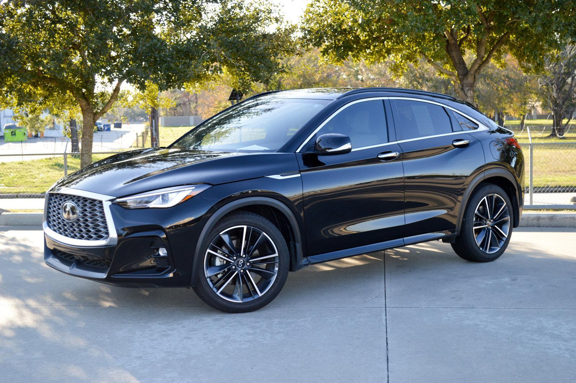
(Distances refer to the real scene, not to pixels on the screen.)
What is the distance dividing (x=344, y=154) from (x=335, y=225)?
25.8 inches

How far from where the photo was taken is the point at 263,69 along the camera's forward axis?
42.6 ft

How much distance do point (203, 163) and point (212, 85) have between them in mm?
11072

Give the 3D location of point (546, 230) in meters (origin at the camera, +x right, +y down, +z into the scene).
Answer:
(3.81, 0.57, 9.38)

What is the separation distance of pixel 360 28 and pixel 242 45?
2493mm

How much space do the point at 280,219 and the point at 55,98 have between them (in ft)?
32.0

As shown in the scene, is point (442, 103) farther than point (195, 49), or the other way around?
point (195, 49)

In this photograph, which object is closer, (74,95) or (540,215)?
(540,215)

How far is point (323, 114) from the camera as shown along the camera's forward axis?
586 centimetres

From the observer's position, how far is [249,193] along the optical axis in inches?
205

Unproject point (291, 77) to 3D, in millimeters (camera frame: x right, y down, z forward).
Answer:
(218, -6583, 36719)

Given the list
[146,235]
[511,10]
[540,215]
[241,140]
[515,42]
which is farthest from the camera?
[515,42]

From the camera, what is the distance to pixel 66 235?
532 cm

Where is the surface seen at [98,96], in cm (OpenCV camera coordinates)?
(-412, -207, 1385)

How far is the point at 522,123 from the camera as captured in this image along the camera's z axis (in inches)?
2445

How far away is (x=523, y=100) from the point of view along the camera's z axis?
53656 millimetres

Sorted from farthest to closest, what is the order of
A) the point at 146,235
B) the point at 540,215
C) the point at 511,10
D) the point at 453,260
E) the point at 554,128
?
the point at 554,128 → the point at 511,10 → the point at 540,215 → the point at 453,260 → the point at 146,235

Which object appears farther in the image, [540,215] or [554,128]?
[554,128]

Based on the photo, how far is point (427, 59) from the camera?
14930 millimetres

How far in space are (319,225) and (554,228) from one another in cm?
544

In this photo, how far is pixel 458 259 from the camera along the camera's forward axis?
739 cm

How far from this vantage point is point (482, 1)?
38.0 ft

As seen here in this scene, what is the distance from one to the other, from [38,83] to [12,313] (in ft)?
27.1
